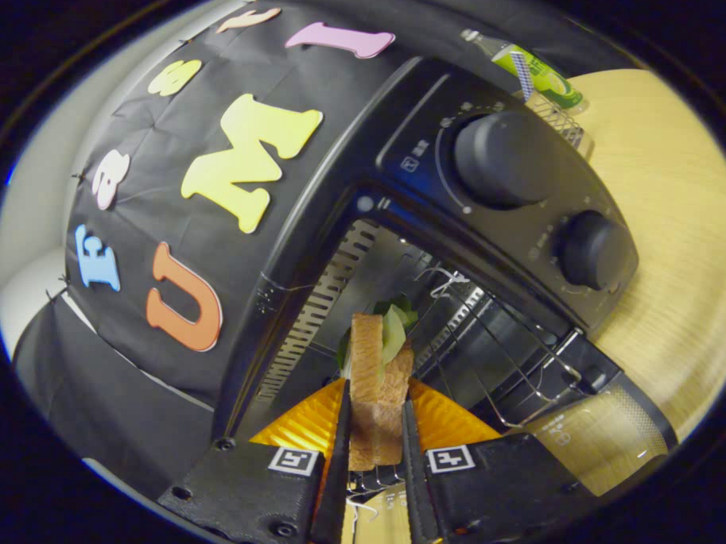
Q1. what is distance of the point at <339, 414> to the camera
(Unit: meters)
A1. 0.096 m

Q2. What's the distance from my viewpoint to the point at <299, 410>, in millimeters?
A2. 98 mm

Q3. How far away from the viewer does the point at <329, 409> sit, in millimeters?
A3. 101 mm

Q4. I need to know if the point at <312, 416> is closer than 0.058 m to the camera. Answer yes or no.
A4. no

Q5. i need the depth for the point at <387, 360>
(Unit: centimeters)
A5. 11.9 cm

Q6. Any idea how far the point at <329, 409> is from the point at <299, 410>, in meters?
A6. 0.014 m

